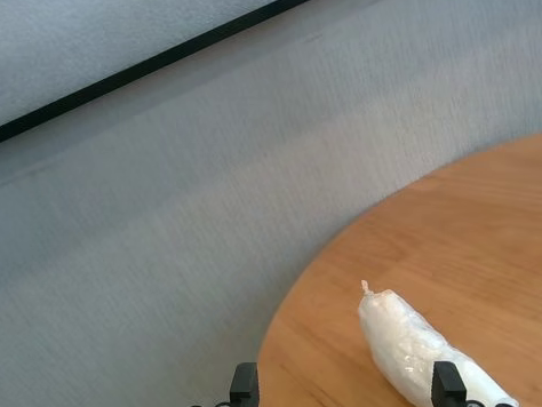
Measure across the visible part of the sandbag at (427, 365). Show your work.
Real span ≈ 4.4 cm
Edge pixels: (402, 395), (448, 342)
Apparent span = √((448 - 402)² + (395 - 342)²) = 70 px
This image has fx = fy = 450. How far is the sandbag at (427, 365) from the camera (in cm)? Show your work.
Distance = focal length × real span / apparent span = 450 × 4.4 / 70 = 28.3 cm
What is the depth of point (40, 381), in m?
0.498
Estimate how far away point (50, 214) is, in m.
0.437
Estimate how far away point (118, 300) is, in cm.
49.4
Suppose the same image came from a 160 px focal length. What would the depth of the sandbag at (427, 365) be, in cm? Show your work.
Distance = focal length × real span / apparent span = 160 × 4.4 / 70 = 10.1 cm
